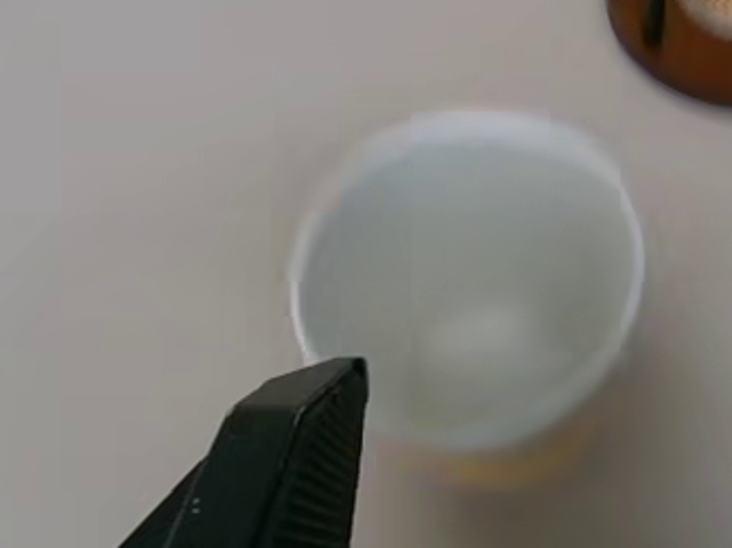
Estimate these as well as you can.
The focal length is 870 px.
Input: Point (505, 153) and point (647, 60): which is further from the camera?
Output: Point (647, 60).
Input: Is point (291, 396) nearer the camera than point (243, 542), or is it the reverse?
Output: Point (243, 542).
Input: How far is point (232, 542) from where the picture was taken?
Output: 6.6 centimeters.
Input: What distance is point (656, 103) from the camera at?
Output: 28.1 centimeters.
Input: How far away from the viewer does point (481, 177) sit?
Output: 20.1 centimeters.
